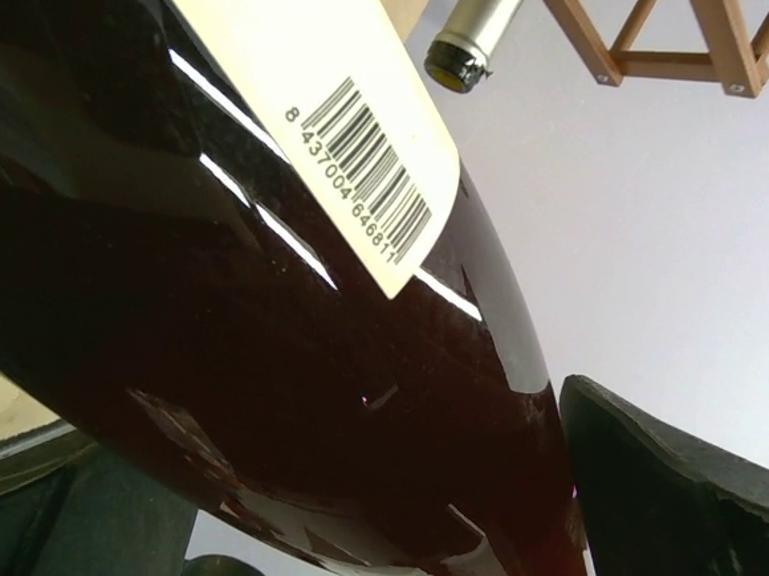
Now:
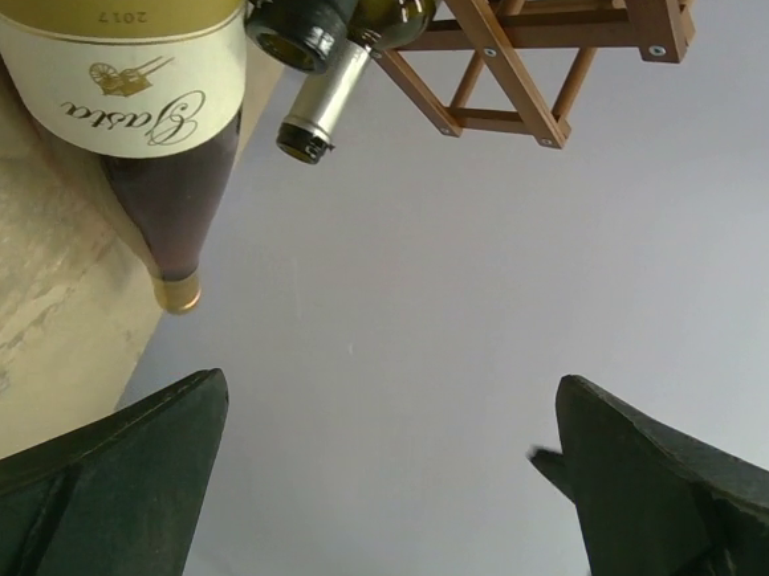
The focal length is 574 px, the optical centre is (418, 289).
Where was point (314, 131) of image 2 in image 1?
[472, 51]
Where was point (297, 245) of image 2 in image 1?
hidden
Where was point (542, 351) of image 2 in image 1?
[689, 334]
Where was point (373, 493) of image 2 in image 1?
hidden
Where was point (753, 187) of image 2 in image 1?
out of view
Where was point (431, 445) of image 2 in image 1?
hidden
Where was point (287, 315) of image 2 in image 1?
hidden
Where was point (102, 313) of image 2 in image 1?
hidden
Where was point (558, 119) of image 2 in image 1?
[758, 59]
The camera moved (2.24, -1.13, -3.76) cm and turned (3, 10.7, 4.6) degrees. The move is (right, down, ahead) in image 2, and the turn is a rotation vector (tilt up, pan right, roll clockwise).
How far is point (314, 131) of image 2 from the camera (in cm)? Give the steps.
Same point in image 1: (472, 51)
Lens distortion: small
Corrected for the turn = (472, 51) rotated by (-3, -10.7, -4.6) degrees = (347, 86)
Shift in y = 86 - 131 = -45 px
Pixels from centre = 86 - 289 = -203 px
Depth = (focal length * move down - pixels from centre * move ahead) / shift = (574 * (-1.13) - (-203) * (-3.76)) / (-45) = (-648.62 - 763.28) / (-45) = -1411.9 / (-45) = 31.4 cm
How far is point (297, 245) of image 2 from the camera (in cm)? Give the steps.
Same point in image 1: hidden, so can't triangulate
Depth ~ 57.6 cm
